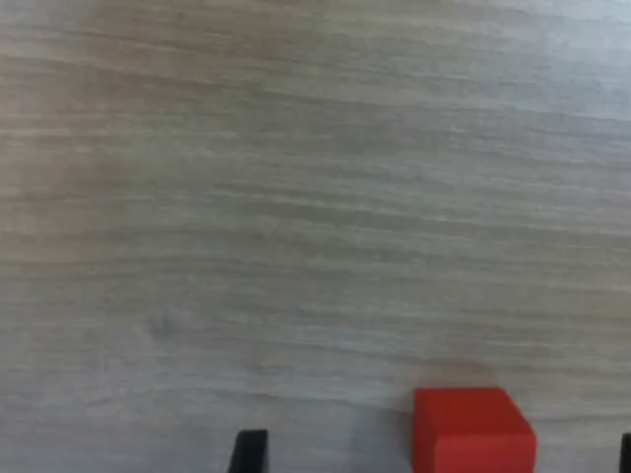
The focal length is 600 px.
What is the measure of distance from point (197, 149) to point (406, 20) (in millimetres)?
60

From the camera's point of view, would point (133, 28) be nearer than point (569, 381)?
Yes

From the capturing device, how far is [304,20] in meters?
0.146

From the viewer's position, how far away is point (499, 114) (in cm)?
15.4

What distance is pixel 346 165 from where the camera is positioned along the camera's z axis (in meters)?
0.155

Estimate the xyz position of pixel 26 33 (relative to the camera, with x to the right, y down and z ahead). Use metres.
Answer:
(-0.068, -0.048, 0.143)

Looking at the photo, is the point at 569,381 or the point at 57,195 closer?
the point at 57,195

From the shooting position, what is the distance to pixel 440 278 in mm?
163

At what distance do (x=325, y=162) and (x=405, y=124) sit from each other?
2.2cm

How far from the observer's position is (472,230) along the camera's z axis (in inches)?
6.33

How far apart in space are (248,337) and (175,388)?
0.082ft

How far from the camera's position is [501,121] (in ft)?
0.507

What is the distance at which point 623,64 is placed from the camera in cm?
15.3

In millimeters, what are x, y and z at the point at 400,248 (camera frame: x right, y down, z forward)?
(23, 3, 161)

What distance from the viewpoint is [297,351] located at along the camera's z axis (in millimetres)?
166

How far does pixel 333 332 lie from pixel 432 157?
0.177 feet

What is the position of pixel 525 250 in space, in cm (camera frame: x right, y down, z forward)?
(5.7, 0.3, 16.3)

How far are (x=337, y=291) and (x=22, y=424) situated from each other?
3.69 inches

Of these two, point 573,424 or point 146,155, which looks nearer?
point 146,155

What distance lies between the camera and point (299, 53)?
0.148 m
